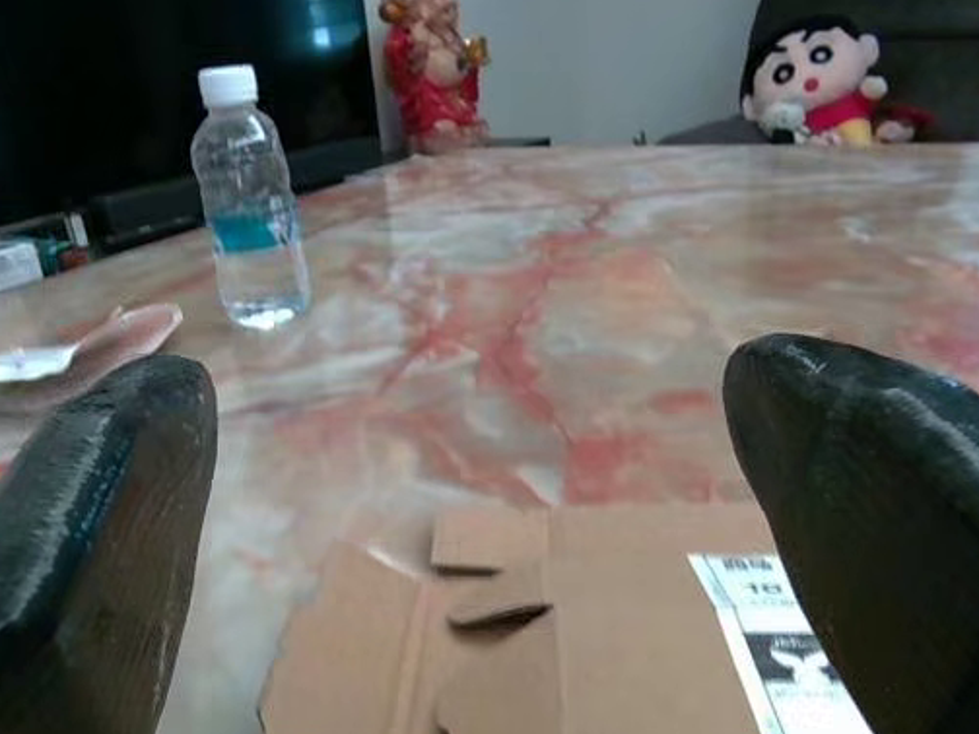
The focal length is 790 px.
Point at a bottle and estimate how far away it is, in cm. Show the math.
Pixel: (236, 148)
Edge pixels: (221, 68), (273, 326)
Apparent size = sqrt((273 - 221)^2 + (326 - 68)^2) = 263 px
Physical size: about 13.9 cm
Depth = focal length * physical size / apparent size = 790 * 13.9 / 263 = 41.8 cm
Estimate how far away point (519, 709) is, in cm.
16.9
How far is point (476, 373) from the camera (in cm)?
36.7
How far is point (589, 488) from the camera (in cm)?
26.8
